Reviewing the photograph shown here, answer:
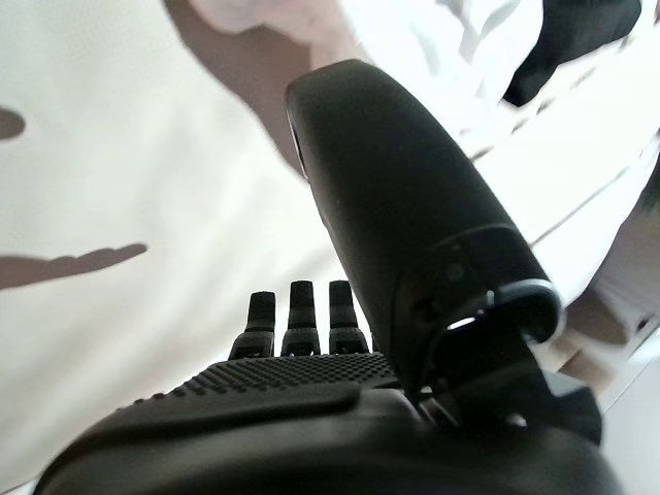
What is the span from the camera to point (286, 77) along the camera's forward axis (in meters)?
0.253

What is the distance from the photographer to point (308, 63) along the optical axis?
25.3 cm

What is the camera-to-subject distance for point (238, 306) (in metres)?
0.380
